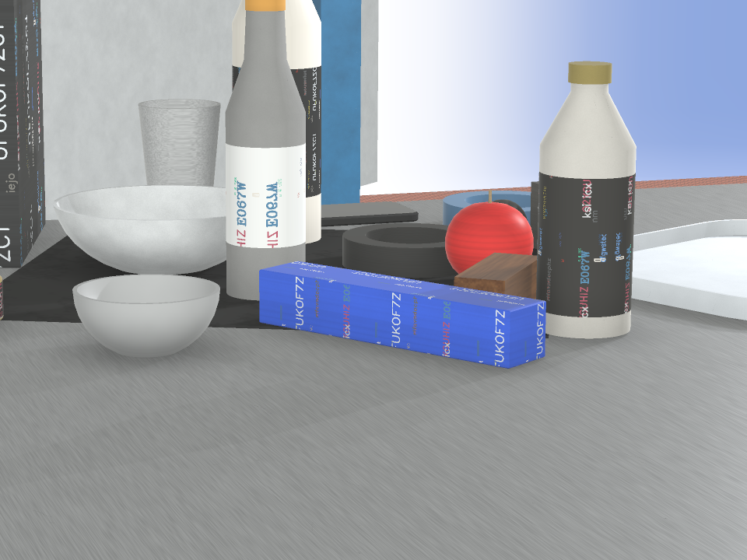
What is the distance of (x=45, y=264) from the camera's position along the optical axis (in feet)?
5.599

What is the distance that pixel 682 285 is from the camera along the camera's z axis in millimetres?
1631

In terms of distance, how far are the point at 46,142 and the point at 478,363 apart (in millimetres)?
4051

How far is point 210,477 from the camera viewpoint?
1.141 m

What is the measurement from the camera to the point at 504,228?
1.611 metres

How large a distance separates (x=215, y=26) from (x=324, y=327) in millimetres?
4579

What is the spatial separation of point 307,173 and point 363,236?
4.40 inches

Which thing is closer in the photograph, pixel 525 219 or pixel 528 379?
pixel 528 379

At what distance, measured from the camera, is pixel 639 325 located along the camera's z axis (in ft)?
4.967

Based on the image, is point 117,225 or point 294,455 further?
point 117,225

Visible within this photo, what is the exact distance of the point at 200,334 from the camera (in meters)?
1.414

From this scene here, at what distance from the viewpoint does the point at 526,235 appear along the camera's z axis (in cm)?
162.2

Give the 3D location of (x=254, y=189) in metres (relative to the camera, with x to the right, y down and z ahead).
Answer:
(-0.088, -0.067, 1.562)

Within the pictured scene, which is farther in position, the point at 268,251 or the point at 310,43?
the point at 310,43

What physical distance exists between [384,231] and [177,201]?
7.04 inches

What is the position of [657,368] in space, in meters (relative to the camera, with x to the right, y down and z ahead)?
(0.187, 0.058, 1.389)

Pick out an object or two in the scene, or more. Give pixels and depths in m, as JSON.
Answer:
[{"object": "box", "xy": [404, 313], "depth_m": 1.422}]

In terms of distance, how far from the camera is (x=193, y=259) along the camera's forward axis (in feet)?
5.400
